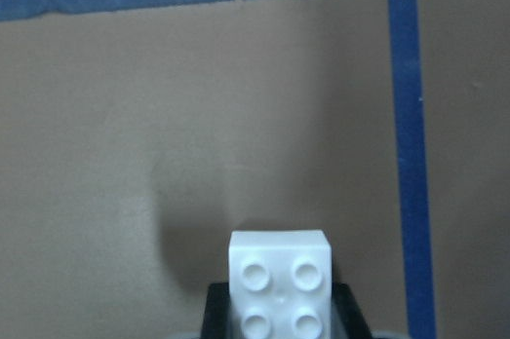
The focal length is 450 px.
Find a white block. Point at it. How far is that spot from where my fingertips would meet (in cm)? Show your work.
Where the fingertips would meet: pixel (283, 306), depth ≈ 16.0 cm
White block: pixel (279, 269), depth ≈ 13.8 cm
Ahead = object depth − fingertip depth = 13.8 − 16.0 = -2.2 cm
Right of the fingertips ≈ -0.3 cm
Down from the fingertips ≈ -1.9 cm
Total distance = √(ahead² + right² + down²) = √((-2.2)² + (-0.3)² + (-1.9)²) = 2.9 cm
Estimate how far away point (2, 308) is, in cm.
17.0
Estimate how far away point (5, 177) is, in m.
0.17
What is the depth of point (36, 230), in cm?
16.7
